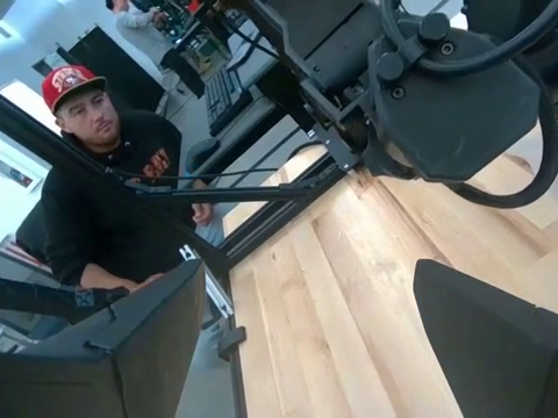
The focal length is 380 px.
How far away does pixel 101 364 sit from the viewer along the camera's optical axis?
0.177 feet

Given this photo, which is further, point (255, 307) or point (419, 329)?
point (255, 307)

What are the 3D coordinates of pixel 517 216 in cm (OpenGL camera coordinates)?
(26.8, -0.8, -42.1)

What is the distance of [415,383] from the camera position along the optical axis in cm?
38.9

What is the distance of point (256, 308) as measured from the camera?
628 mm

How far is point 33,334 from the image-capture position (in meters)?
2.681

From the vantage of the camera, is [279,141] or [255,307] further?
[279,141]

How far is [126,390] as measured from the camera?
6.1cm

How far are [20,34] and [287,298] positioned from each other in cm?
511.4

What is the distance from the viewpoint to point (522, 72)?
0.156 m

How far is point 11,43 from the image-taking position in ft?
13.724

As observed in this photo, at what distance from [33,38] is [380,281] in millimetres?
5211

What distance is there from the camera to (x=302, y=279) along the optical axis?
594 mm

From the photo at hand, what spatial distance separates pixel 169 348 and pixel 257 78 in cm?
89.0

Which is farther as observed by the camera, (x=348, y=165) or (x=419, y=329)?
(x=348, y=165)

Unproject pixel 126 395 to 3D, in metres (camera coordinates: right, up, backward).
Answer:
(-0.025, -0.031, -0.061)

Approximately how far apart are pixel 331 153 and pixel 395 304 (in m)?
0.331

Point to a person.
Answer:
(83,226)
